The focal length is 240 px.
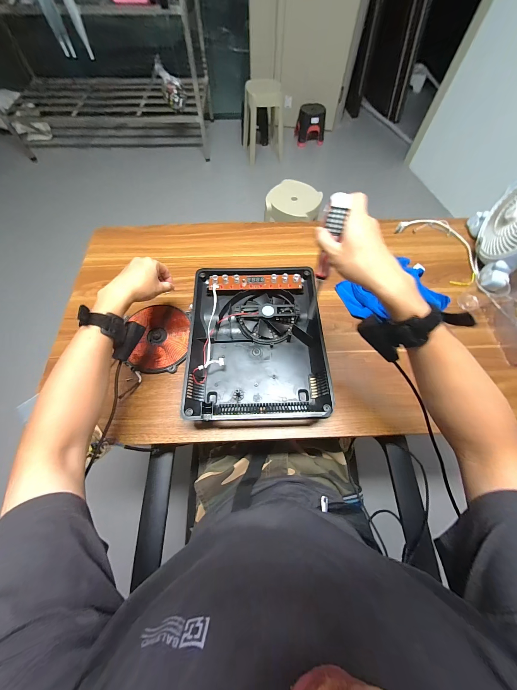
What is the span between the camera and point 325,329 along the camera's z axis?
0.558 metres

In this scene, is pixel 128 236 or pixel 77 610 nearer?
pixel 77 610

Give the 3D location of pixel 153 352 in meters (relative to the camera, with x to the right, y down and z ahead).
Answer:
(-0.225, 0.015, 0.525)

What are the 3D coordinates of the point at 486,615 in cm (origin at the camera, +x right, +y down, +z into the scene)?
(20.2, 24.0, 21.6)

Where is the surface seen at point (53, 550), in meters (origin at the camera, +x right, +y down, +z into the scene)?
(-0.186, 0.186, 0.222)

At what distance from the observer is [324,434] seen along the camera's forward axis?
0.471 m

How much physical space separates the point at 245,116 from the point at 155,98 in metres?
0.699

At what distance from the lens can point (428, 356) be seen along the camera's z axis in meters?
0.301

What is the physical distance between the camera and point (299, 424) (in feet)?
1.558

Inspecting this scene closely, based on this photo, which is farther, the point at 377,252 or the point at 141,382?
the point at 141,382

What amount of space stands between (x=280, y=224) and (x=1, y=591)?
80.5 cm

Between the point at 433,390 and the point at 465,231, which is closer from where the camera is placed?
the point at 433,390

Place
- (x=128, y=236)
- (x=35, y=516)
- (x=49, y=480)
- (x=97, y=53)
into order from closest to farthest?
(x=35, y=516) < (x=49, y=480) < (x=128, y=236) < (x=97, y=53)

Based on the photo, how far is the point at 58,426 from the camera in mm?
297

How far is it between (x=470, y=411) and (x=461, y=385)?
31 millimetres

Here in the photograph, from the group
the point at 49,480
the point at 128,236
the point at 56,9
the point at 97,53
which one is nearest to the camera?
the point at 49,480

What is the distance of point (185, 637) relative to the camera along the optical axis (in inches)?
7.95

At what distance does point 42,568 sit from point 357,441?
69.4 cm

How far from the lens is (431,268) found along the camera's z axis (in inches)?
26.12

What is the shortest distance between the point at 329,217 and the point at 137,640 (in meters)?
0.482

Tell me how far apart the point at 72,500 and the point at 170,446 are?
26.6 centimetres

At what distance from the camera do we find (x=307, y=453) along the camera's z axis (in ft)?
1.953

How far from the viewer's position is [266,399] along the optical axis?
0.477 m
